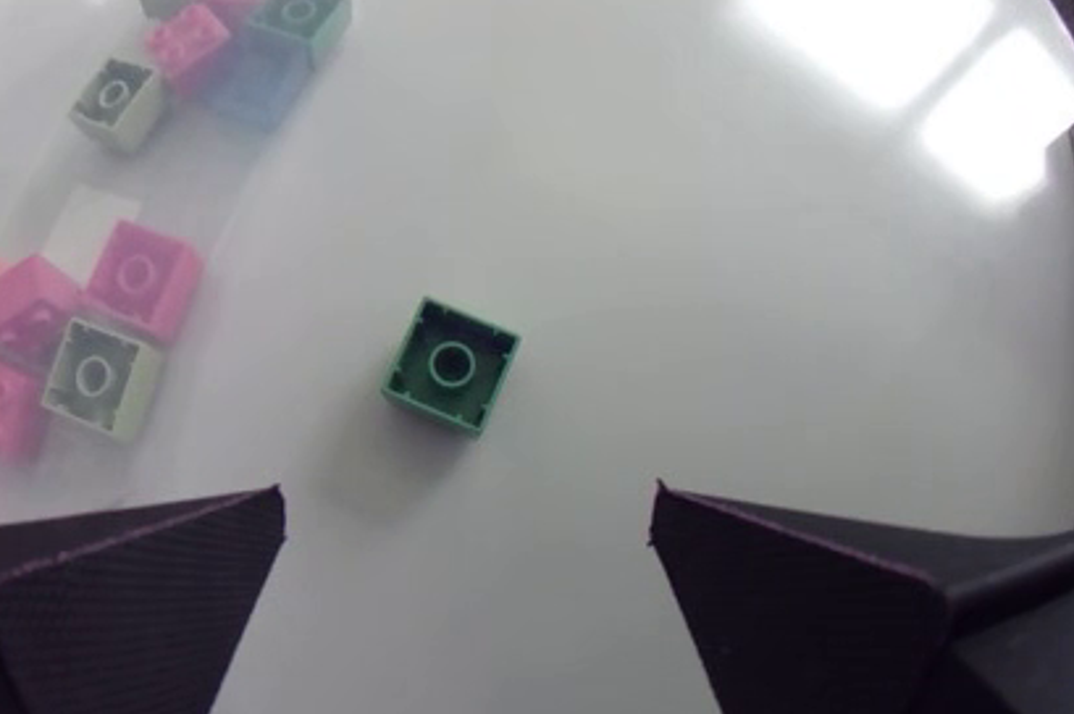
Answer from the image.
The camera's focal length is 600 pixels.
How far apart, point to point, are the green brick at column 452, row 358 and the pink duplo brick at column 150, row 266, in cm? 10.4 centimeters
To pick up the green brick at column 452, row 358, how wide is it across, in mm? 32 millimeters
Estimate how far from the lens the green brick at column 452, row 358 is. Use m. 0.179 meters
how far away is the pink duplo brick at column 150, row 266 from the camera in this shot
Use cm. 17.4 centimeters
